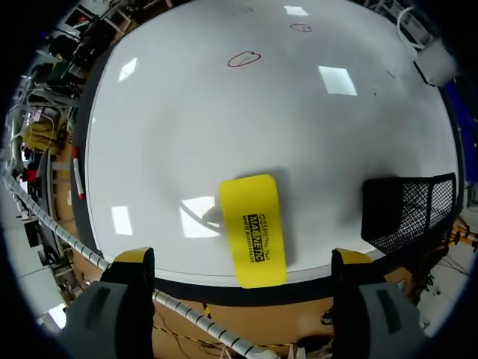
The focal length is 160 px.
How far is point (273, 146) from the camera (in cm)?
15.3
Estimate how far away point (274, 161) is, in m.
0.153
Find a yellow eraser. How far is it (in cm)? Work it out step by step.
Pixel: (249, 198)
Edges: (228, 236), (281, 228)
Size in the image = √((281 − 228)² + (236 − 228)²) = 54 px
True size ≈ 4.7 cm
Distance from the camera = focal length × true size ÷ size in the image = 160 × 4.7 ÷ 54 = 13.9 cm
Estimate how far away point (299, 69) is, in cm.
14.5
